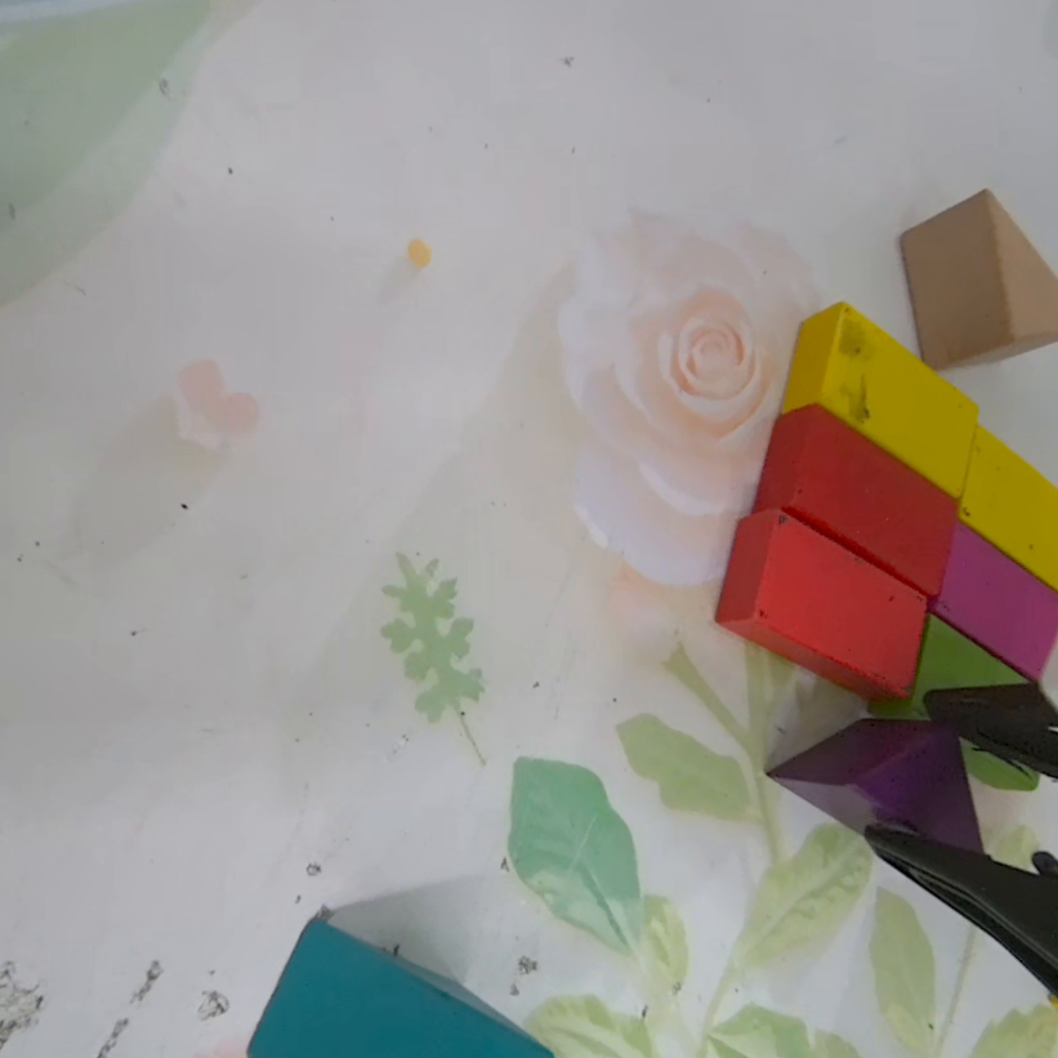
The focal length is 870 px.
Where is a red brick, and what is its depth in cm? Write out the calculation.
Position in the image: (808, 597)
Opposite edges: (797, 662), (852, 552)
Size in the image = √((852 − 797)² + (662 − 552)²) = 123 px
Actual size ≈ 3.3 cm
Distance from the camera = focal length × actual size / size in the image = 870 × 3.3 / 123 = 23.3 cm
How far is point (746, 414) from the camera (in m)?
0.24
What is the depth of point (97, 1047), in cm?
16.4
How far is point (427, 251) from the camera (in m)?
0.20
